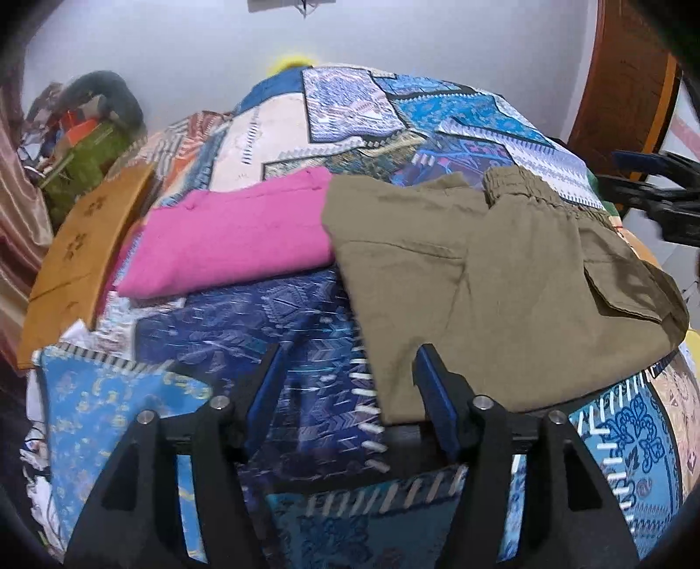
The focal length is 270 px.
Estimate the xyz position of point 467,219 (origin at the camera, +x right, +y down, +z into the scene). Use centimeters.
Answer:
(8.1, -4.3, 17.0)

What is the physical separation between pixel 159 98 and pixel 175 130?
679 millimetres

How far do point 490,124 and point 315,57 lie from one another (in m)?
1.165

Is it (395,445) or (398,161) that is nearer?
(395,445)

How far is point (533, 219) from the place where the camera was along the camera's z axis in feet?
0.504

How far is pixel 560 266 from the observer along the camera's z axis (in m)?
0.127

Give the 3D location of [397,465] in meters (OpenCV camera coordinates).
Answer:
(0.020, 0.081, 0.097)

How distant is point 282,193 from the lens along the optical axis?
0.276m

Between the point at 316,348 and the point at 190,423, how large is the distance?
107 mm

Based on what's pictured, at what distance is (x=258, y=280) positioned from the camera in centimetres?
21.7

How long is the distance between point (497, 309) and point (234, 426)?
12.4cm

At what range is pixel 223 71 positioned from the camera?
911mm

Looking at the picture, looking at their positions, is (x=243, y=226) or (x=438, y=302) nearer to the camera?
(x=438, y=302)

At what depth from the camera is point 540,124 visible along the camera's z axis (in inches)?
56.68

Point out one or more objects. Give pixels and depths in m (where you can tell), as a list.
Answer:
- mustard-coloured board (75,258)
- green basket (88,162)
- olive pants (481,280): 0.134 m
- folded pink garment (232,245): 0.224 m

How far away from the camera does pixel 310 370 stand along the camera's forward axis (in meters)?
0.158

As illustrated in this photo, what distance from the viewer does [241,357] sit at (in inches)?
5.93

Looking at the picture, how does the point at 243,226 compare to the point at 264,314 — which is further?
the point at 243,226
